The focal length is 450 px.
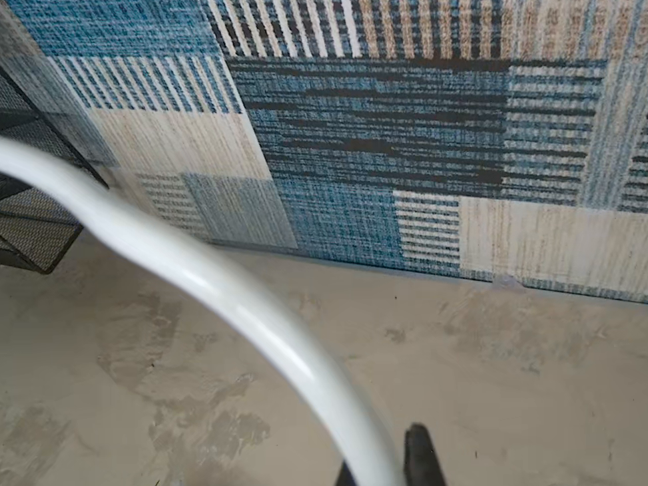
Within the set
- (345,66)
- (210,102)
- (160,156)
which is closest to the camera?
(345,66)

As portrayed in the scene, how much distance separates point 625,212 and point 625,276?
0.285ft

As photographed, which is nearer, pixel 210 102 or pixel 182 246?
pixel 182 246

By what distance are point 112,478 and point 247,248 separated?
0.272m

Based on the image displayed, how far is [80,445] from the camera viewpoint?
51.0 cm

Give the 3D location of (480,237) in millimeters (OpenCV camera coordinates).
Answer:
(168, -7, 462)

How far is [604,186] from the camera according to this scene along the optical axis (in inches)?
14.13

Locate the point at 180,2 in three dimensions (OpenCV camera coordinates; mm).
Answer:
(-120, -191, 387)

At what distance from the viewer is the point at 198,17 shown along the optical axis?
39.2 centimetres

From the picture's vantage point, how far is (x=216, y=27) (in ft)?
1.289

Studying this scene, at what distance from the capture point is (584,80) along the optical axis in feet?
0.984

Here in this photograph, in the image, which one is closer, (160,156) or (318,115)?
(318,115)

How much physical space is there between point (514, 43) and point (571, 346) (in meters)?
0.281

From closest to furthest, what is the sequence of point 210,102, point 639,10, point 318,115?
1. point 639,10
2. point 318,115
3. point 210,102

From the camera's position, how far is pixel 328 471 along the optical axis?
1.395 feet

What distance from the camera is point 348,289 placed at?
53.2 cm

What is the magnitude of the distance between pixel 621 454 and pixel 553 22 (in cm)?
33.2

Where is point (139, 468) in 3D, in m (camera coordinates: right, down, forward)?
(-0.172, 0.198, 0.477)

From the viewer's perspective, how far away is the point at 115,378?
546 mm

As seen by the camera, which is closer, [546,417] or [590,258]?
[546,417]

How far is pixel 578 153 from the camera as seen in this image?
0.345 metres

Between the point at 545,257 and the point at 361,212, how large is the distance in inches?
7.99

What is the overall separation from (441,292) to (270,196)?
0.734 ft
